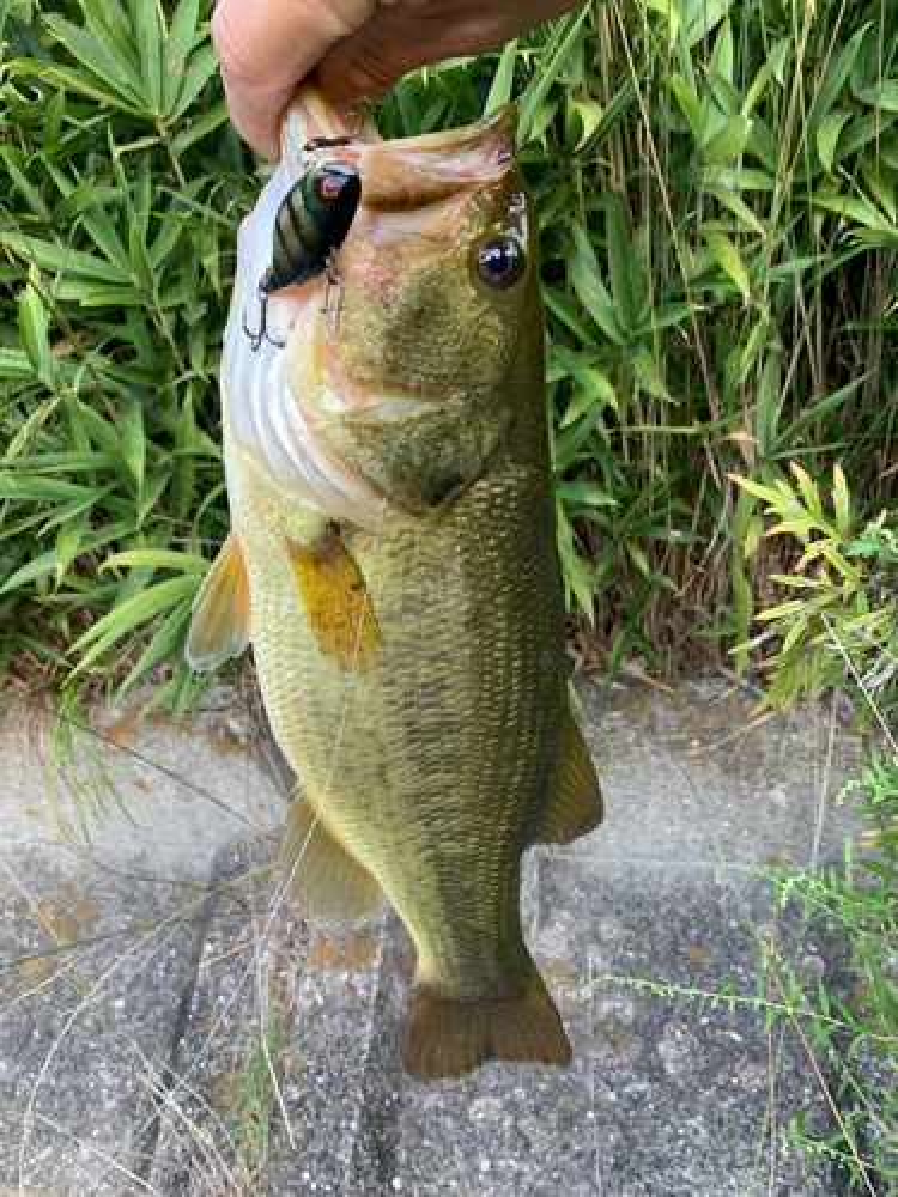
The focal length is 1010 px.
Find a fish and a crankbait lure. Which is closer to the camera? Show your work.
Fish: pixel (410, 575), depth ≈ 39.6 cm
Crankbait lure: pixel (312, 233), depth ≈ 32.8 cm
Compare the depths: 32.8 < 39.6
Closer: crankbait lure
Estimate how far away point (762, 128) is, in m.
0.523
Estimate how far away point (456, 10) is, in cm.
37.4
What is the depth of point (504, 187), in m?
0.362
